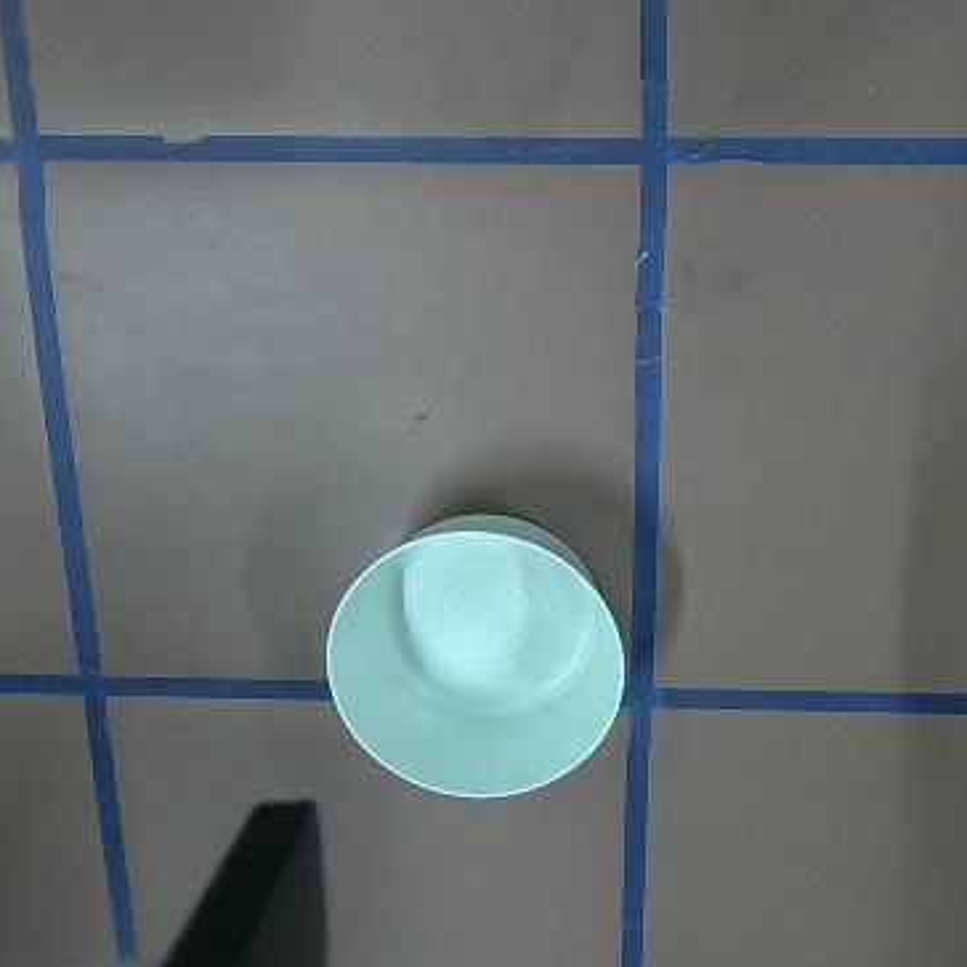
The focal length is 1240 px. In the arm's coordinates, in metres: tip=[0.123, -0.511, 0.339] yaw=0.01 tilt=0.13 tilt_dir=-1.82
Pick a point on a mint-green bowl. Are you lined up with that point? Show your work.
Mint-green bowl: pixel (476, 668)
Where the gripper would land: (660, 334)
Gap right in the picture ≈ -0.082 m
Gap up in the picture ≈ -0.148 m
Picture right, in the arm's axes = (cos(yaw), sin(yaw)) = (cos(0.01), sin(0.01)) = (1.000, 0.010)
Picture up, in the arm's axes = (-sin(yaw), cos(yaw)) = (-0.010, 1.000)
Move = gap right * picture right + gap up * picture up = -0.082 * (1.000, 0.010) + (-0.148) * (-0.010, 1.000) = (-0.081, -0.149) m
New position = tip + move = (0.123, -0.511) + (-0.081, -0.149) = (0.042, -0.660) m
Length of the move = sqrt((-0.081)^2 + (-0.149)^2) = 0.170 m
Lined up (within 0.02 m)? 0.170 >= 0.02, so no
